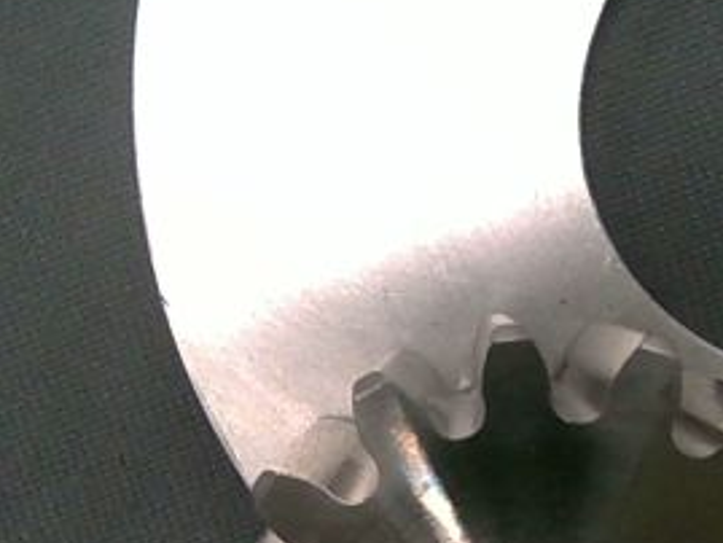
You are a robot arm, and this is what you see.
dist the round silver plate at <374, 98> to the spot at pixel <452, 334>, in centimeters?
It's about 2.4 centimeters.
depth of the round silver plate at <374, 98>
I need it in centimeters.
The camera is 10.2 centimeters from the round silver plate at <374, 98>.
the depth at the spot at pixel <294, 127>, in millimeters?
Roughly 103 millimeters from the viewpoint.
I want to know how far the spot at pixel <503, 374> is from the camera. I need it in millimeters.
About 71 millimeters.
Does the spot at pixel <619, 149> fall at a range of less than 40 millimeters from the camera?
No.
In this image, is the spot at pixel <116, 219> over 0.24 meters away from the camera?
No.
